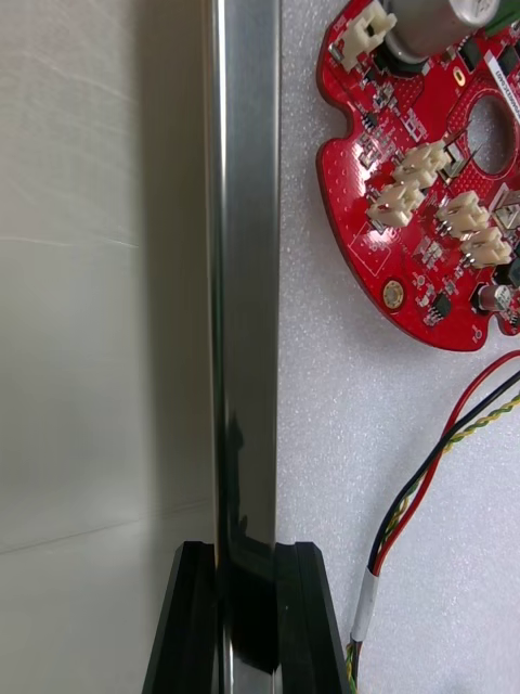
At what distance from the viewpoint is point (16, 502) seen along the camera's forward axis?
99 mm

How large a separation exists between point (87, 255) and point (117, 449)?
0.047 meters

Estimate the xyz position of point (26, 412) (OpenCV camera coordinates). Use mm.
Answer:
(-50, 15, 96)

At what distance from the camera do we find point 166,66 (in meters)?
0.091

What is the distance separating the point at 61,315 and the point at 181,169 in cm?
4.2

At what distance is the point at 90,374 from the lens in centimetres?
9.9

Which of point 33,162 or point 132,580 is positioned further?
point 132,580

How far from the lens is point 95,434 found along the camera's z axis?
103 millimetres

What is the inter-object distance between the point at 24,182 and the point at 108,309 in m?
0.031

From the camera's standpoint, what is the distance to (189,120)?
0.314ft

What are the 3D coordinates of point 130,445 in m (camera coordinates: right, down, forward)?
(-0.030, 0.025, 0.107)

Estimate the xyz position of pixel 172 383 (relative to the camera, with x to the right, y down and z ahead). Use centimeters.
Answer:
(-1.9, 0.9, 10.7)

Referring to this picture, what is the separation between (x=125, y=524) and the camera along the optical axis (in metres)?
0.111

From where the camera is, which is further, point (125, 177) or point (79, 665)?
point (79, 665)

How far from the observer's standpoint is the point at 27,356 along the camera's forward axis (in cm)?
9.3

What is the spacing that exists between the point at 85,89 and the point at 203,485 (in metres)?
0.098

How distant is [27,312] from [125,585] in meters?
0.077

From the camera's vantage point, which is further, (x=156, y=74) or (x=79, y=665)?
(x=79, y=665)

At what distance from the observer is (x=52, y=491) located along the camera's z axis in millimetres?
102

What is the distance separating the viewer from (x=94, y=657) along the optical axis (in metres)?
0.117
